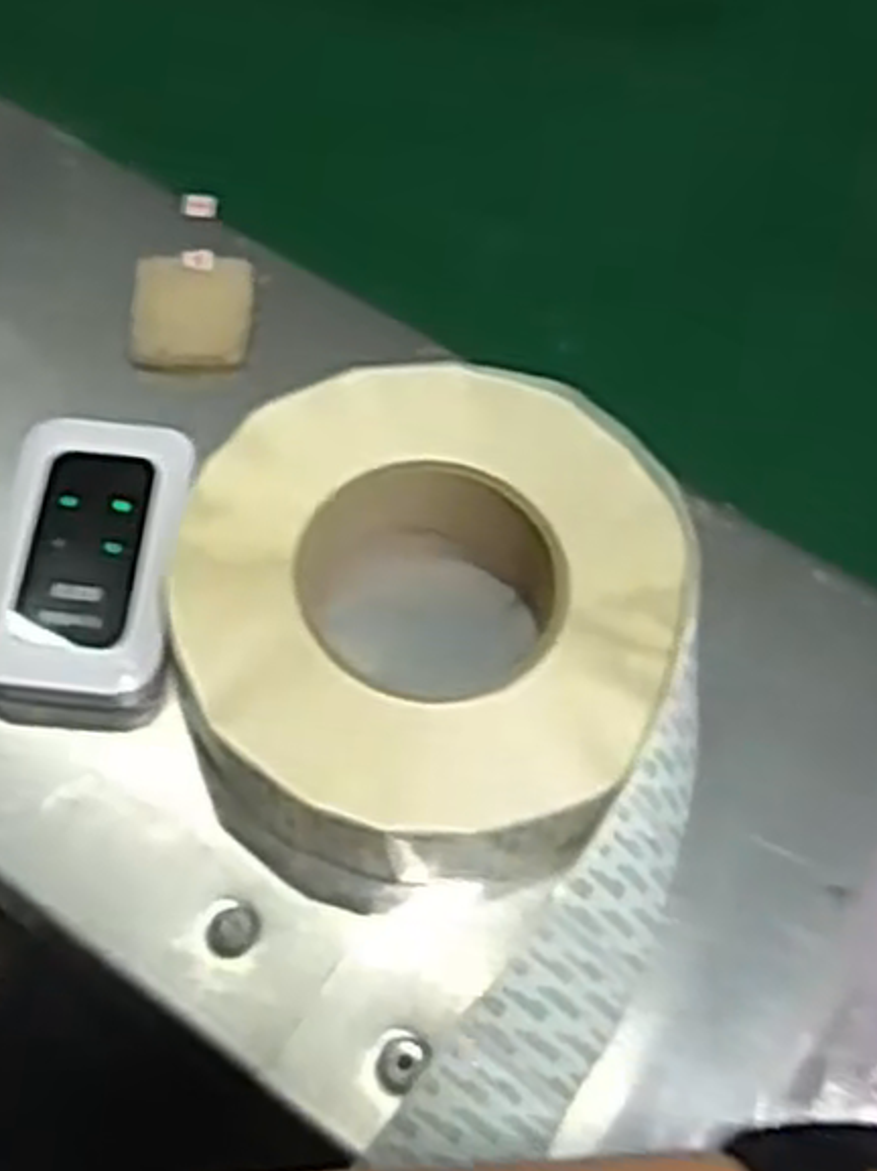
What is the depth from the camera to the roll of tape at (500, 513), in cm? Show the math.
Edge pixels: (403, 363), (403, 901)
Actual span parallel to the image plane ~ 16.5 cm
Apparent span = 901 - 363 = 538 px
Focal length ~ 1450 px
Distance from the camera = focal length * actual span / apparent span = 1450 * 16.5 / 538 = 44.5 cm
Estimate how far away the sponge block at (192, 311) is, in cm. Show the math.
Edge pixels: (130, 311), (254, 311)
Actual span parallel to the image plane ~ 4.6 cm
Apparent span = 254 - 130 = 124 px
Distance from the camera = focal length * actual span / apparent span = 1450 * 4.6 / 124 = 53.8 cm
